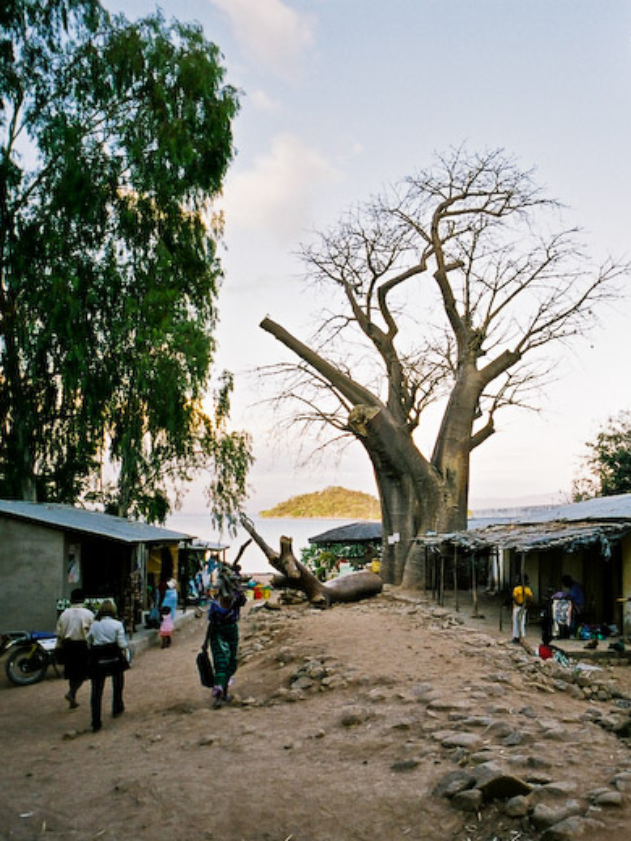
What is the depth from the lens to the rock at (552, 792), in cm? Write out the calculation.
Edges: (532, 792), (577, 789)
Real size parallel to the image plane ≈ 33.7 cm
Size in the image = √((577 - 532)² + (792 - 789)²) = 45 px
Focal length ≈ 800 px
Distance from the camera = focal length · real size / size in the image = 800 · 33.7 / 45 = 599.1 cm
